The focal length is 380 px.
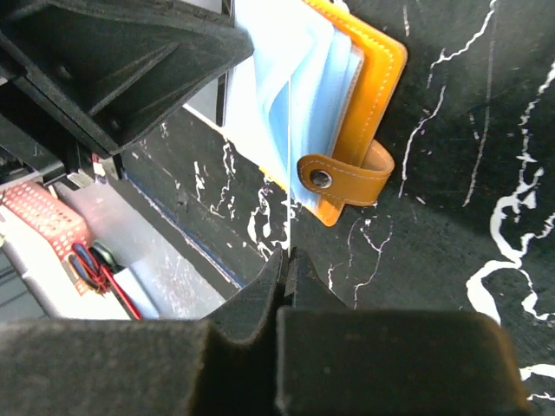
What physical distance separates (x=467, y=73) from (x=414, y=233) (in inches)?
3.01

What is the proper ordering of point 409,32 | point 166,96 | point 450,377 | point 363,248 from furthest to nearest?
point 363,248 → point 166,96 → point 409,32 → point 450,377

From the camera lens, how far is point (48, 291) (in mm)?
2324

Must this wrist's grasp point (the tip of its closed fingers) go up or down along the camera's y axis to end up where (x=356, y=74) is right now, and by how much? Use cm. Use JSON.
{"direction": "up", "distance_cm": 6.9}

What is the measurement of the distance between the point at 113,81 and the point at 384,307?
17.8 cm

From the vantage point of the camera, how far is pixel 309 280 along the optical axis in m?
0.10

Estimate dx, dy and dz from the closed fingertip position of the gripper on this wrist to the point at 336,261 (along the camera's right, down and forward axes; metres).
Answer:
(0.031, 0.013, 0.078)

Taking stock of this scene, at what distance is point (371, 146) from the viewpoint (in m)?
0.16

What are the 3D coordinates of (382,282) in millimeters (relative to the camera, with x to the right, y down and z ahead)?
(59, 42, 204)

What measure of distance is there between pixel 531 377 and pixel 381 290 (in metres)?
0.08

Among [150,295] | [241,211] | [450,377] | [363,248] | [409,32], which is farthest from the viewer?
[150,295]

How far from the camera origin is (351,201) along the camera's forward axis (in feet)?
0.52

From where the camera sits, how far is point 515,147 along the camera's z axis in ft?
0.39

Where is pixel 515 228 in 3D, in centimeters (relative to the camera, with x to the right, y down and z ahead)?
(8.9, 0.8, 13.3)

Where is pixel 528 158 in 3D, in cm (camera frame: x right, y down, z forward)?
(8.4, -1.7, 11.8)

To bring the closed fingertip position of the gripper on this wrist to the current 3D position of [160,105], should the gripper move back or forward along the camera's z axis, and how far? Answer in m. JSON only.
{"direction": "forward", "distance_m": 0.030}

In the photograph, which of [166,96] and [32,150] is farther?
[166,96]

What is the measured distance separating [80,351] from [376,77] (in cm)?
13.4

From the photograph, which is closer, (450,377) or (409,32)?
(450,377)

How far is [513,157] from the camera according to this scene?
0.399 ft

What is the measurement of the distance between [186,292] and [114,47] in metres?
0.41

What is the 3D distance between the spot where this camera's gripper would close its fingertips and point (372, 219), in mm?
58

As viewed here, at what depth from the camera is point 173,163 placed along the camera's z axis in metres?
0.33

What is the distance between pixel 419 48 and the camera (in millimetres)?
128

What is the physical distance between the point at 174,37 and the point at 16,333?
0.15 meters

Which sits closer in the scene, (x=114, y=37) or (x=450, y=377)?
(x=450, y=377)

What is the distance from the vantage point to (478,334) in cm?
3.1
